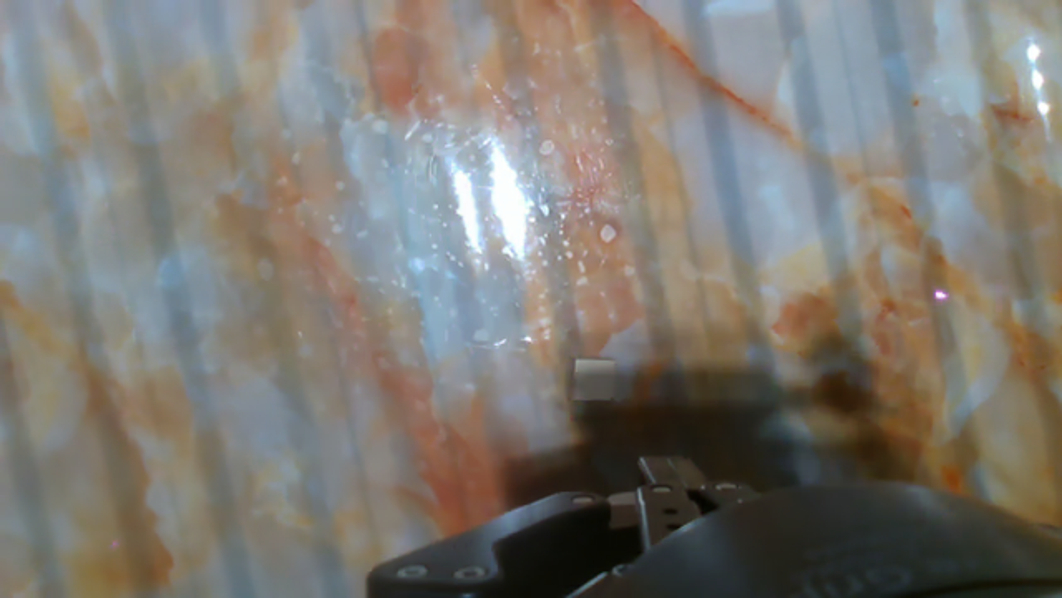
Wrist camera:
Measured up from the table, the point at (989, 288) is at 0 millimeters.
